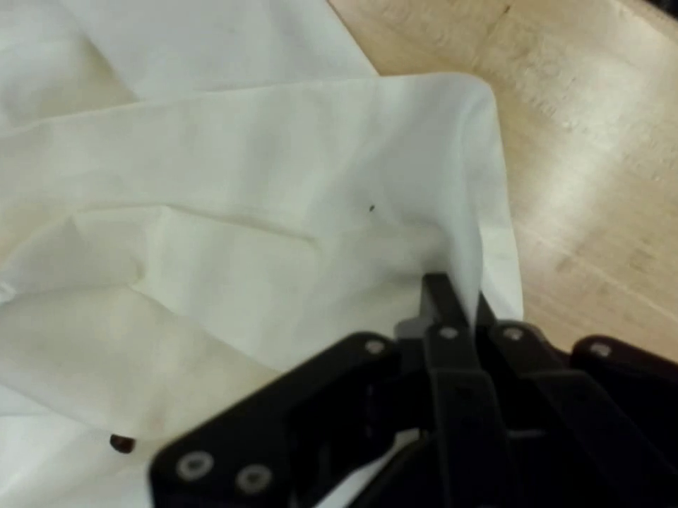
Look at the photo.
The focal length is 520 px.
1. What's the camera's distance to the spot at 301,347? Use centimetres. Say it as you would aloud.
Twenty-three centimetres.
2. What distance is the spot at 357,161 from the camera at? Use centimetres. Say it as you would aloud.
Twenty-one centimetres.
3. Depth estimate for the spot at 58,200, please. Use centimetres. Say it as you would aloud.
Twenty-three centimetres.
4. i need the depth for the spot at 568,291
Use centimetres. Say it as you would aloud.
Twenty-four centimetres.
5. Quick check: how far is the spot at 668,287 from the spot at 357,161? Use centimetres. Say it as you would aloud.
Fifteen centimetres.
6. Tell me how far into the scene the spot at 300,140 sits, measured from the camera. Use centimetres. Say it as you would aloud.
Twenty-one centimetres.
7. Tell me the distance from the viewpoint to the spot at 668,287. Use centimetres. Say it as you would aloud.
Twenty-three centimetres.
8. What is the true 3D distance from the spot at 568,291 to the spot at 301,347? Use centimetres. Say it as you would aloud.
Thirteen centimetres.
